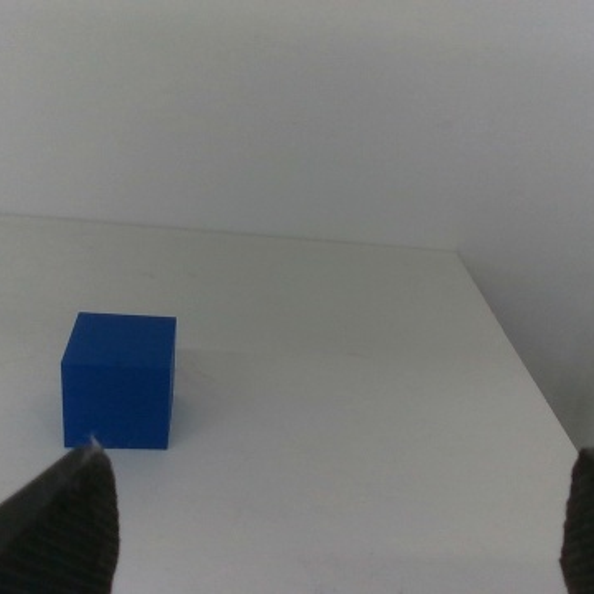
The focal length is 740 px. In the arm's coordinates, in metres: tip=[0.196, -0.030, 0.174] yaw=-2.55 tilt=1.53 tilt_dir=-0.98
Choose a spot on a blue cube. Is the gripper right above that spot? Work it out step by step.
Blue cube: at (122, 380)
Spot straight below the gripper: below the image
Gap right in the image ≈ -0.085 m
Gap up in the image ≈ 0.221 m
Image right, in the arm's axes = (cos(yaw), sin(yaw)) = (cos(-2.55), sin(-2.55)) = (-0.830, -0.558)
Image up, in the arm's axes = (-sin(yaw), cos(yaw)) = (0.558, -0.830)
Move = gap right × image right + gap up × image up = -0.085 × (-0.830, -0.558) + 0.221 × (0.558, -0.830) = (0.194, -0.136) m
New position = tip + move = (0.196, -0.030) + (0.194, -0.136) = (0.390, -0.166) m
Length of the move = √(0.194² + (-0.136)²) = 0.237 m
Lined up (within 0.02 m)? 0.237 ≥ 0.02, so no
